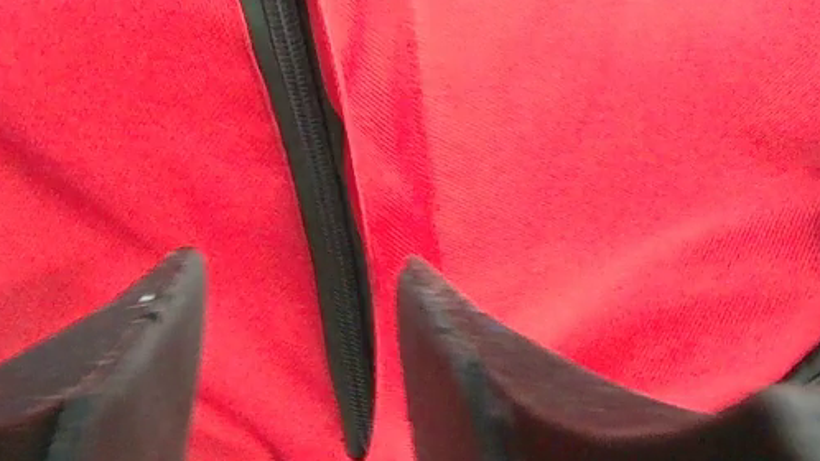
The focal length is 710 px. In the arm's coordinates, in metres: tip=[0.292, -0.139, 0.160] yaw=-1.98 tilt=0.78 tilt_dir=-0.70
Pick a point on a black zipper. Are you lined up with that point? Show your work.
Black zipper: pixel (290, 109)
Spot straight below the gripper: (241, 212)
Error right in the picture ≈ 0.012 m
Error up in the picture ≈ 0.030 m
Picture right, in the arm's axes = (cos(yaw), sin(yaw)) = (cos(-1.98), sin(-1.98)) = (-0.398, -0.917)
Picture up, in the arm's axes = (-sin(yaw), cos(yaw)) = (0.917, -0.398)
Move = error right × picture right + error up × picture up = 0.012 × (-0.398, -0.917) + 0.030 × (0.917, -0.398) = (0.023, -0.023) m
New position = tip + move = (0.292, -0.139) + (0.023, -0.023) = (0.315, -0.162) m
Distance to move = √(0.023² + (-0.023)²) = 0.033 m
Lined up (within 0.02 m)? 0.033 ≥ 0.02, so no
